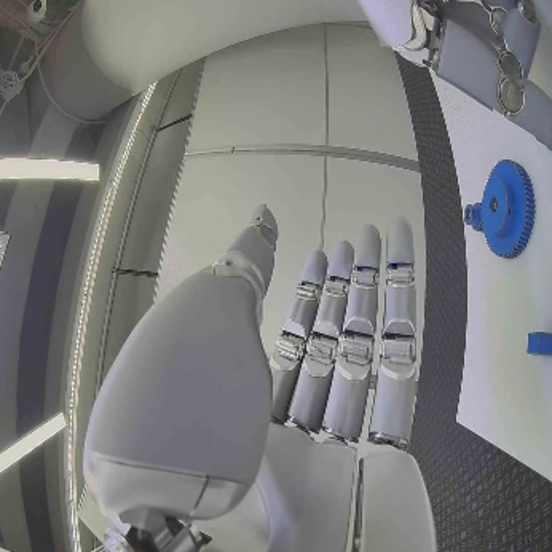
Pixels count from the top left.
Input: What's the distance from my viewpoint to the spot at pixel column 134, row 217, in centimetres? A rough figure will do. Say it as you would aloud.
Output: One hundred fifty-three centimetres.
Input: What's the distance from my viewpoint to the spot at pixel column 147, row 273, in centimetres? A rough figure will do. Say it as you would aloud.
Output: One hundred thirty-nine centimetres.
Input: What's the distance from my viewpoint to the spot at pixel column 346, row 209, in centimetres? A rough figure will do. Say it as you would aloud.
Output: Ninety centimetres.
Input: What's the distance from my viewpoint to the spot at pixel column 118, row 133, in centimetres? A rough figure will do. Say it as you would aloud.
Output: One hundred thirty-three centimetres.
Input: What's the distance from my viewpoint to the spot at pixel column 295, row 82, in centimetres? A rough figure will do. Say it as you would aloud.
Output: One hundred six centimetres.
Input: What's the distance from my viewpoint to the spot at pixel column 182, row 201, in centimetres? A rough figure will do. Say it as you would aloud.
Output: One hundred twelve centimetres.
